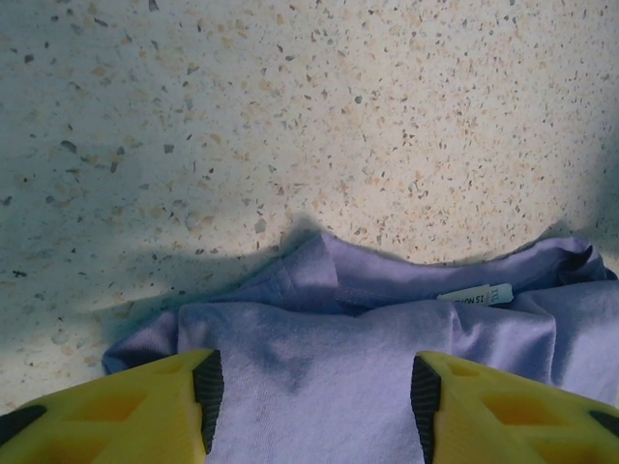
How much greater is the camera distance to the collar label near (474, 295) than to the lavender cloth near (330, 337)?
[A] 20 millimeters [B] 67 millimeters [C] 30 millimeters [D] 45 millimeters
B
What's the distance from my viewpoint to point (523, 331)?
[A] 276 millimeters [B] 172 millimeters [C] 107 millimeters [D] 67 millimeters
B
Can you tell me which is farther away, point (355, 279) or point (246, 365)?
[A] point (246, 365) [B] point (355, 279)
B
